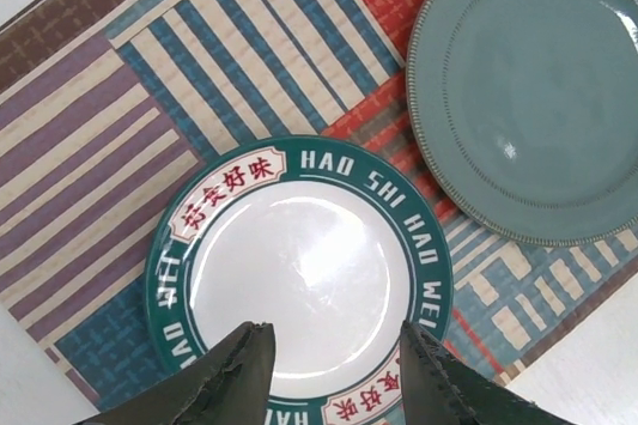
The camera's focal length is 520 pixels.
[request] The placemat located at (53,155) would fall on which page of a book spread, right or left, if the image is printed mirrored?
[reply] right
[request] Pushing it away from the image centre, which direction does the teal plate located at (556,95) go: right or left?
[reply] right
